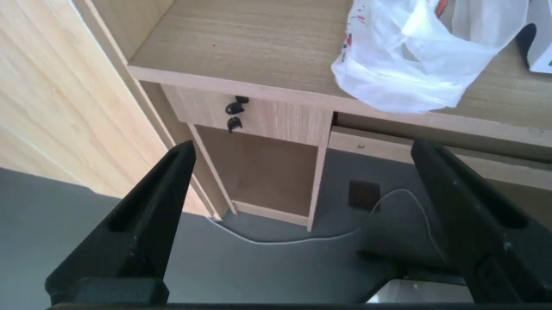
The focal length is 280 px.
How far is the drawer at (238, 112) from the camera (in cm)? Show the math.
Actual size ≈ 28.5 cm
Edge pixels: (169, 101), (326, 128)
Size in pixels = √((326 - 169)² + (128 - 101)²) = 159 px
Distance = focal length × actual size / size in pixels = 280 × 28.5 / 159 = 50.2 cm
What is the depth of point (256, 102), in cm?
45.7
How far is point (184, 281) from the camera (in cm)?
95.6
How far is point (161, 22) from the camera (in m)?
0.48
